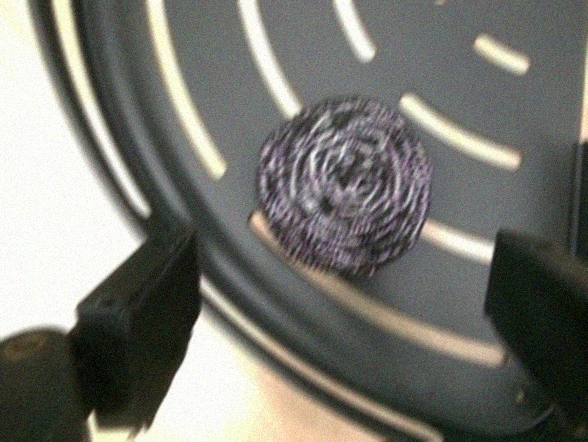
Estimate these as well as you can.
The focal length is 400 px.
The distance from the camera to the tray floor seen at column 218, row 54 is 18 cm.
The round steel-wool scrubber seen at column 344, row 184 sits 13 cm from the camera.
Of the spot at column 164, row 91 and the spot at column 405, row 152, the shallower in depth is the spot at column 405, row 152.
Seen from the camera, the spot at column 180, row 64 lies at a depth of 18 cm.
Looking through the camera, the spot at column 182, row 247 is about 8 cm away.
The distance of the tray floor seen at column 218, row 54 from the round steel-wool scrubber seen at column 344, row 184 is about 9 cm.
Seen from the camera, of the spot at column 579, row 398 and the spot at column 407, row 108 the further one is the spot at column 407, row 108.
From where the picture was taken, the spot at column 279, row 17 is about 18 cm away.
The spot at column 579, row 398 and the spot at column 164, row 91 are 17 cm apart.
